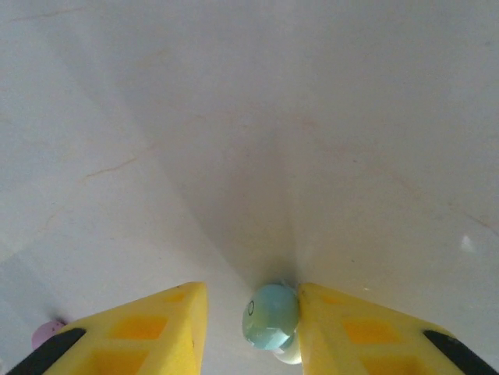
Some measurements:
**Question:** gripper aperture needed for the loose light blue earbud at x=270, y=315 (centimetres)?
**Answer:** 1.6cm

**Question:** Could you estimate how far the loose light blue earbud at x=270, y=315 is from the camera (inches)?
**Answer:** 3.2in

